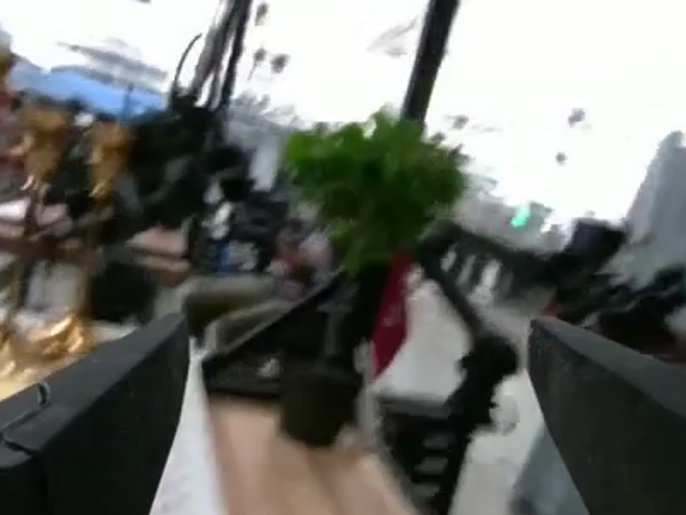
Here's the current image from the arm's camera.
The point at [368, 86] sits 4.56 m from the camera.
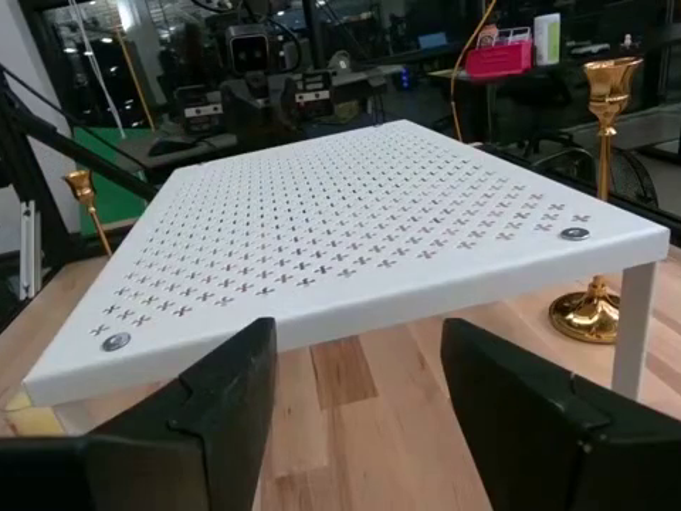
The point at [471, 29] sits 2.91 m from the camera.
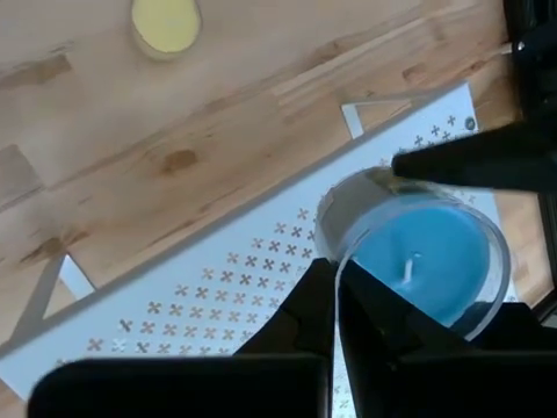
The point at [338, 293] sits 0.09 m from the camera.
